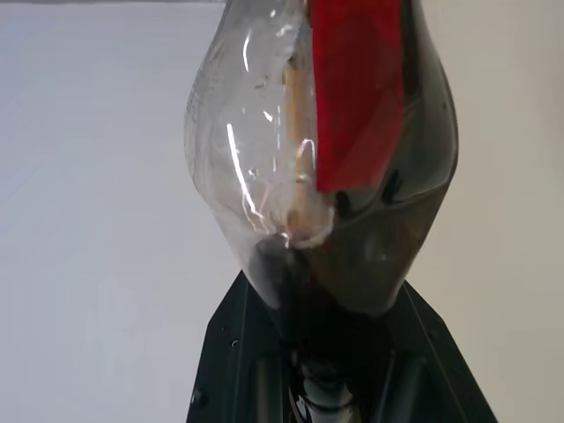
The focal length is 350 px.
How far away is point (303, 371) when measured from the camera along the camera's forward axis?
6.7 centimetres

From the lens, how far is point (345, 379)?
0.067 meters

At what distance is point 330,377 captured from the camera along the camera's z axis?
67 mm

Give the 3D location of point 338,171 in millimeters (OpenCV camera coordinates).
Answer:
(11, -8, 71)

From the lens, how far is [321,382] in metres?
0.068

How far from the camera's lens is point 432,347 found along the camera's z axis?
6.4 centimetres

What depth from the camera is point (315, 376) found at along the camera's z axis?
0.068 m

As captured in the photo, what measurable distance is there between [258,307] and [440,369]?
35 millimetres

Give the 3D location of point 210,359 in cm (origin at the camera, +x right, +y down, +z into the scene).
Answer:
(-1.3, 2.6, 6.1)

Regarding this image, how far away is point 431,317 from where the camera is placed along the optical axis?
0.070m

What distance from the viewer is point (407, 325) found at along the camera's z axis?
68 mm

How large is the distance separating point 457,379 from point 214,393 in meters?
0.042

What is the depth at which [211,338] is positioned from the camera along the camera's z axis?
2.54 inches

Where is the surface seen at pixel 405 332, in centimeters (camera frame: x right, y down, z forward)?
(2.4, 2.3, 6.7)
